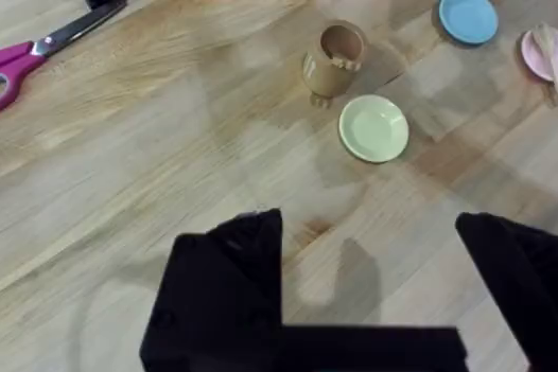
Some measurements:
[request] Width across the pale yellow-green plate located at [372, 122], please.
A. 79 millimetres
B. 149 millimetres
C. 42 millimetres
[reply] A
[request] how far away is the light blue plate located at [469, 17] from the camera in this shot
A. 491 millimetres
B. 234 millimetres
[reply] A
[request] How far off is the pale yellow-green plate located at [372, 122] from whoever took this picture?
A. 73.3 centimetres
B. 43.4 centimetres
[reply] B
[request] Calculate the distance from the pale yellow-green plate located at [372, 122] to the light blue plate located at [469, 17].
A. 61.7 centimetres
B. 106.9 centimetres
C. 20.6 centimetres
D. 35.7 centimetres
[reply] C
